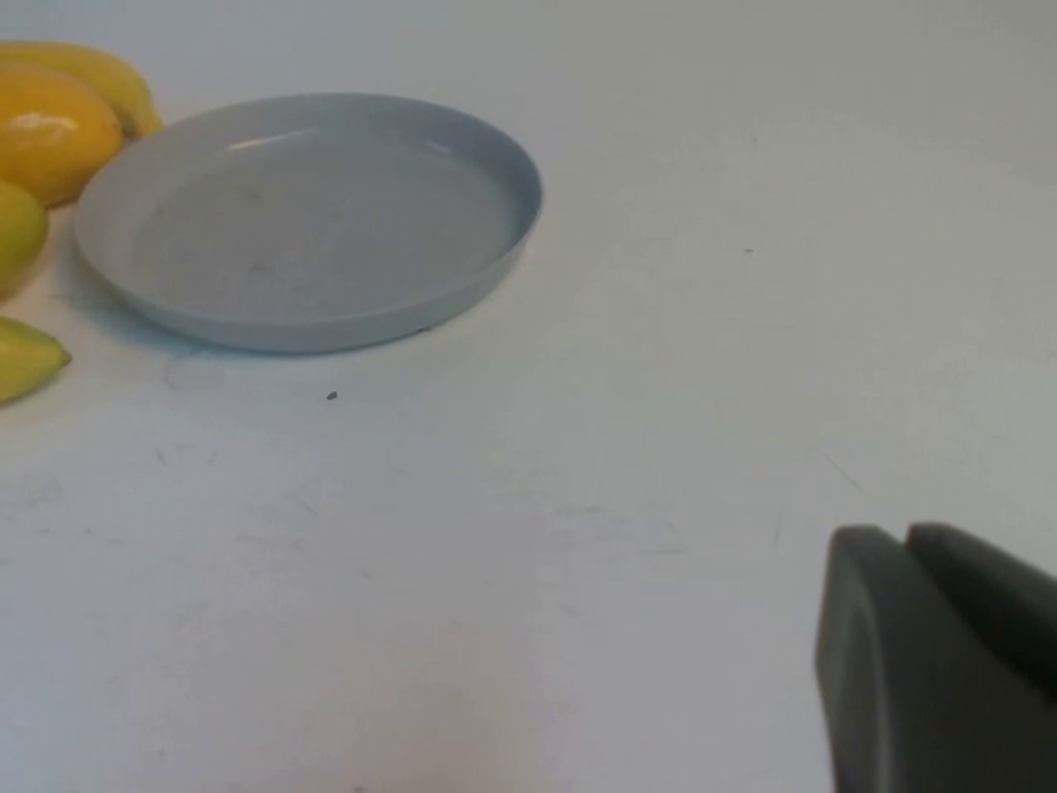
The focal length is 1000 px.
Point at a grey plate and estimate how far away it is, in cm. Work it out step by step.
Position in the image: (317, 222)
Endpoints: (76, 223), (534, 223)
Size in pixels = 534 - 76 = 458 px
Physical size ~ 18.7 cm
Depth = focal length * physical size / size in pixels = 1000 * 18.7 / 458 = 40.8 cm
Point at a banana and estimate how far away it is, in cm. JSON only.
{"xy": [111, 78], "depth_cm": 48.3}
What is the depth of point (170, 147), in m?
0.46
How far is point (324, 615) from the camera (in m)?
0.29
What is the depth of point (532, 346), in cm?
38.5
